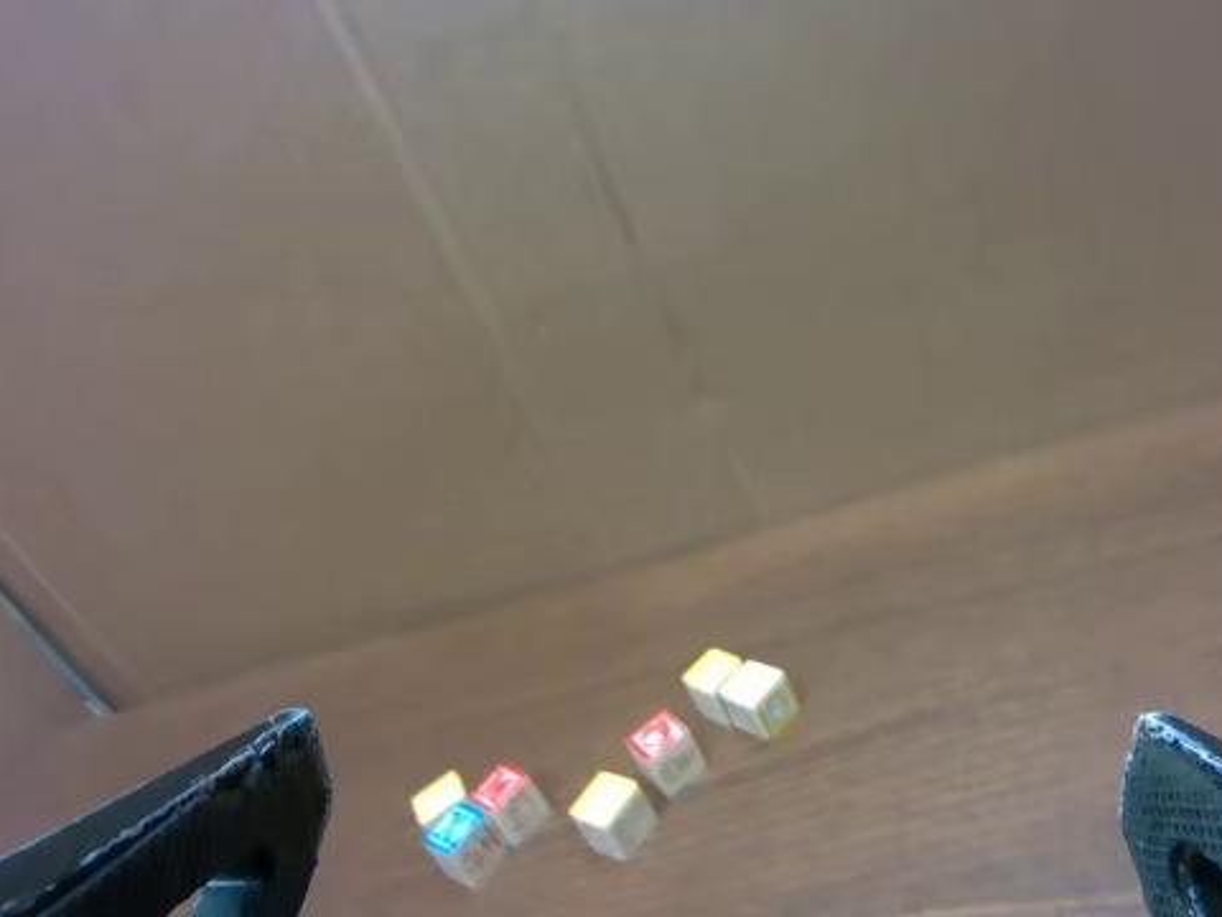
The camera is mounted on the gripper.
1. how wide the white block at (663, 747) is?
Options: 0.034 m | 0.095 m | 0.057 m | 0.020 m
0.034 m
